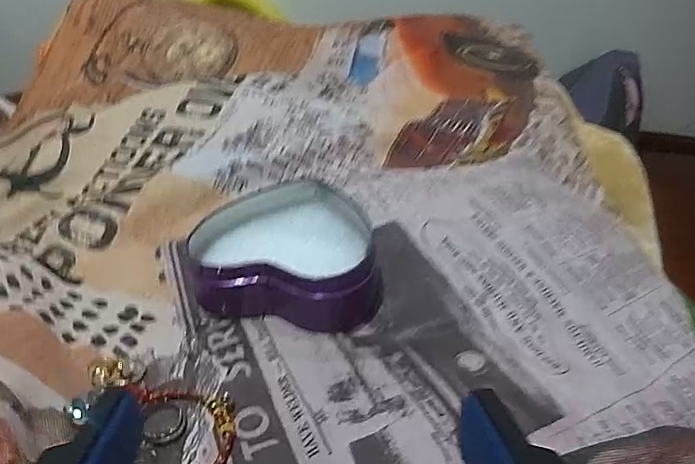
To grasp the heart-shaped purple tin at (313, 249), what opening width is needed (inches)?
Looks like 4.0 inches.
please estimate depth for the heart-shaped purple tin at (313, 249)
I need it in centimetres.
28.7 centimetres.
